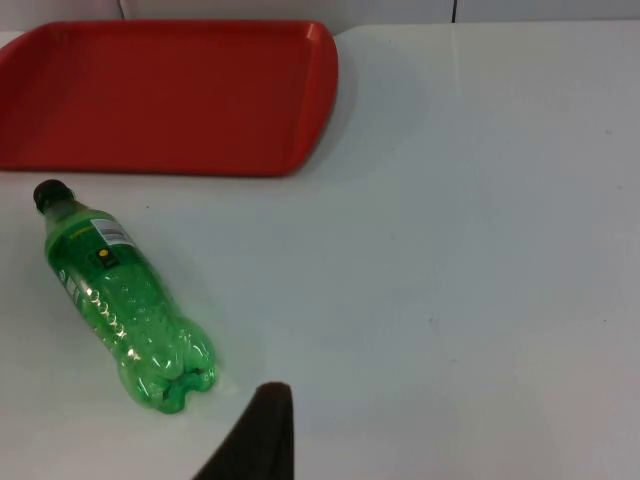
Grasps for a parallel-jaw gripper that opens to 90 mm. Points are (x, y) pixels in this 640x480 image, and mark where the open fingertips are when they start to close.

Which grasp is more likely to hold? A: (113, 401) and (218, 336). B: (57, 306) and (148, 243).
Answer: B

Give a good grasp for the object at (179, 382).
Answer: [[55, 304], [155, 251]]

